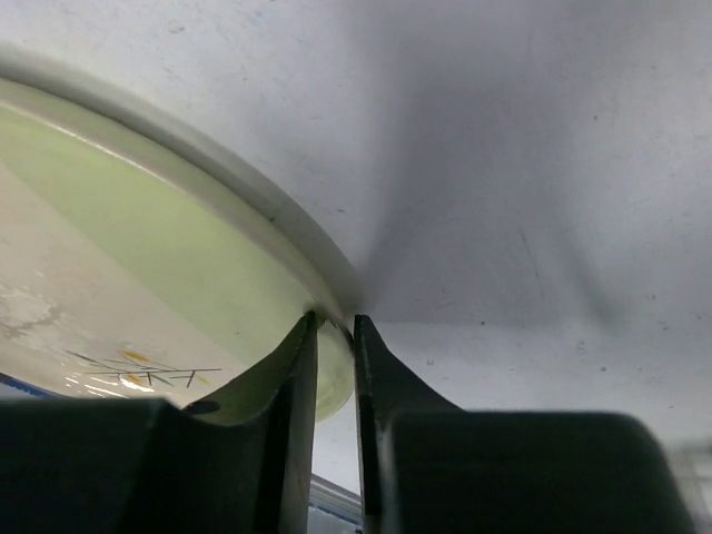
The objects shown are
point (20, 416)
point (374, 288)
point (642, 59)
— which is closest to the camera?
point (20, 416)

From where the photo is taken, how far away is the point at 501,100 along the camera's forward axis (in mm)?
82

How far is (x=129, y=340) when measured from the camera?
181 mm

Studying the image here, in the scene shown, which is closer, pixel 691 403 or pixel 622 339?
pixel 622 339

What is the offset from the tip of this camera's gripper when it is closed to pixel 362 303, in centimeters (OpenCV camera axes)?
(0.8, -0.7, -0.7)

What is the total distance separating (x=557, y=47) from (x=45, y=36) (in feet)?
0.320

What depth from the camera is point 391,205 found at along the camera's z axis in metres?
0.107

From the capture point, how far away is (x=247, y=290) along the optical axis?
0.137 m

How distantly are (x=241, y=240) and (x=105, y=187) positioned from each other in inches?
1.41

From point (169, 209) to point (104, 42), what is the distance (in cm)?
4.0

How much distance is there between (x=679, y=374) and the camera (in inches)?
5.78

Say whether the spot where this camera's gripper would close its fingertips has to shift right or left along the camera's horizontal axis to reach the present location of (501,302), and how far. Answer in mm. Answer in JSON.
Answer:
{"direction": "right", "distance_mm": 50}

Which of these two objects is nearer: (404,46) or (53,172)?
(404,46)

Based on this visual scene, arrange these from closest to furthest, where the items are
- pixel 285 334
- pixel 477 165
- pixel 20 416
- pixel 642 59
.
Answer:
pixel 20 416 < pixel 642 59 < pixel 477 165 < pixel 285 334

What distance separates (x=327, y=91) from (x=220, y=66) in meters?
0.022

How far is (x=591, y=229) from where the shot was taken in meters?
0.103

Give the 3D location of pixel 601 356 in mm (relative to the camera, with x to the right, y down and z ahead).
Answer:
(84, 29, 146)

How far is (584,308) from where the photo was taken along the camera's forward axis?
0.418 ft

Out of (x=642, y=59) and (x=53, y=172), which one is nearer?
(x=642, y=59)

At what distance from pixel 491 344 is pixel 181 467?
12.7cm

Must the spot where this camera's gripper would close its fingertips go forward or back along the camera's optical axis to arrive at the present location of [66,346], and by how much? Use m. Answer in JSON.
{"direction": "forward", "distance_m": 0.046}

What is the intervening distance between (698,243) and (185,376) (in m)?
0.197

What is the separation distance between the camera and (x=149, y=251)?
12.9cm

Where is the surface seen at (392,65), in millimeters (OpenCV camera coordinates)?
(7, -38, 80)

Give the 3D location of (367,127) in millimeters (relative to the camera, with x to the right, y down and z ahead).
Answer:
(3, -30, 91)

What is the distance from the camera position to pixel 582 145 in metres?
0.087

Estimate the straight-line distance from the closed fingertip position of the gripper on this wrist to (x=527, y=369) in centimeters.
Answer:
7.4
